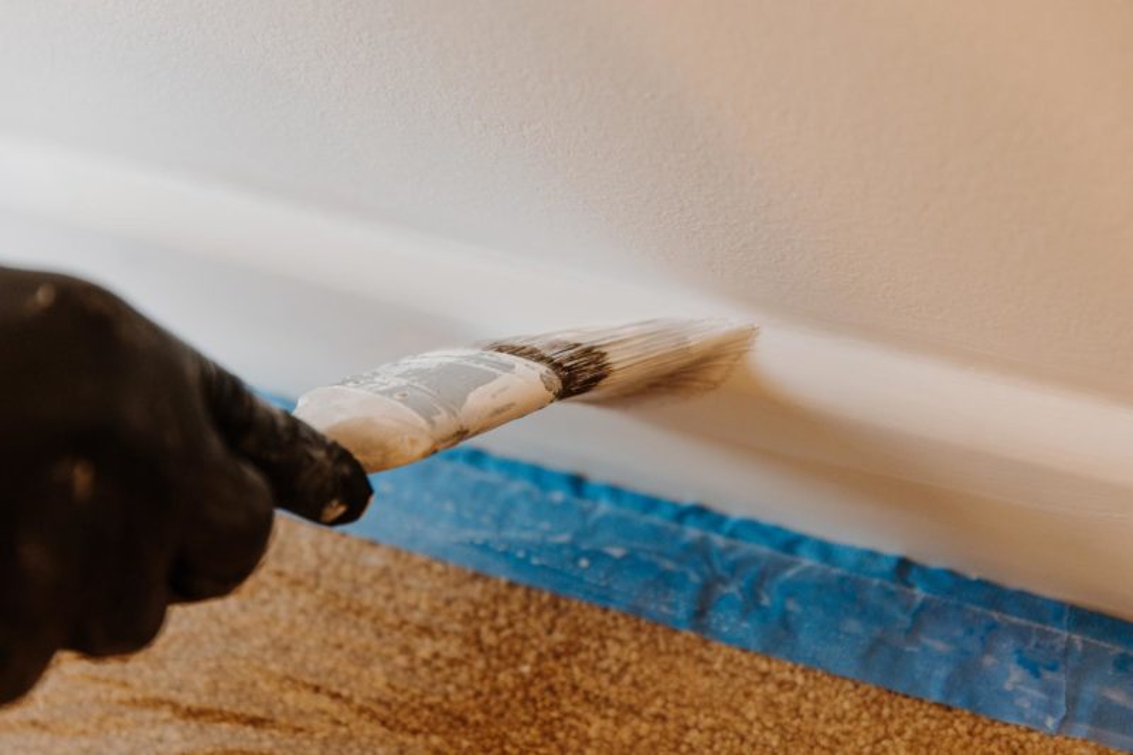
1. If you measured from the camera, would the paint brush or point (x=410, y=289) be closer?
the paint brush
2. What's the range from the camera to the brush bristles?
47.7 cm
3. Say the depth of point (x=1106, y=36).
35.9 cm
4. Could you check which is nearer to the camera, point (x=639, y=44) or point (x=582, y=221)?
point (x=639, y=44)
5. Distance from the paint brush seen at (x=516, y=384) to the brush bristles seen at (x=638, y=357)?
4.7 cm
